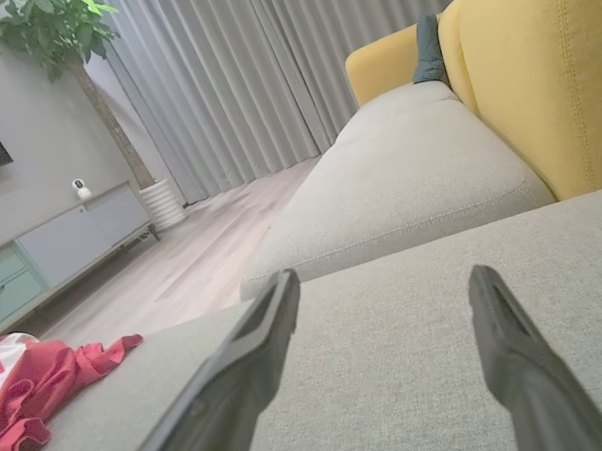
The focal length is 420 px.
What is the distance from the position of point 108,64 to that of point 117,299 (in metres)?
2.637

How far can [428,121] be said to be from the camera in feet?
3.978

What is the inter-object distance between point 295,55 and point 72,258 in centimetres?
236.8

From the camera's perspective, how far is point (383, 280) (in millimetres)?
421

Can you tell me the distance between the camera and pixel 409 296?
363 mm

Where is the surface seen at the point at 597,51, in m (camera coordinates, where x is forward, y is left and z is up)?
(0.448, -0.345, 0.207)

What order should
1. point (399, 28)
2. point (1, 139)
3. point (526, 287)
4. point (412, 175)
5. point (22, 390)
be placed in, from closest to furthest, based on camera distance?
point (526, 287) < point (22, 390) < point (412, 175) < point (1, 139) < point (399, 28)

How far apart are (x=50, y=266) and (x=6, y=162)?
0.806 m

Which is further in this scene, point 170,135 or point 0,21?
point 170,135

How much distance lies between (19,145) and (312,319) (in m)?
3.322

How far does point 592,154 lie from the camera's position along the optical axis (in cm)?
50.1

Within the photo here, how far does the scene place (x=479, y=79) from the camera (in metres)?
1.163

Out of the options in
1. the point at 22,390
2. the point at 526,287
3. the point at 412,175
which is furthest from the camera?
the point at 412,175

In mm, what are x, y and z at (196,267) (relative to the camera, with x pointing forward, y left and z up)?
(2295, 525, -220)

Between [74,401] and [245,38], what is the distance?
3.788 m

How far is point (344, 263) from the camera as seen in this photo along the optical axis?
0.682 meters

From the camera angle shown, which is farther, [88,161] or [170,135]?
[170,135]

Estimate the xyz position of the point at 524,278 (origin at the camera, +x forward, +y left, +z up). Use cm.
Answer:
(30.6, -17.5, -4.1)

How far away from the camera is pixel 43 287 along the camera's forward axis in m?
2.504

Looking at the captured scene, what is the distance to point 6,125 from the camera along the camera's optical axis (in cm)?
308.3

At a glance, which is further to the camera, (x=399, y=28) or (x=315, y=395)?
(x=399, y=28)

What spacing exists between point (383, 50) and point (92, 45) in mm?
2117

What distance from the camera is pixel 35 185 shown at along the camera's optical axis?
10.274ft
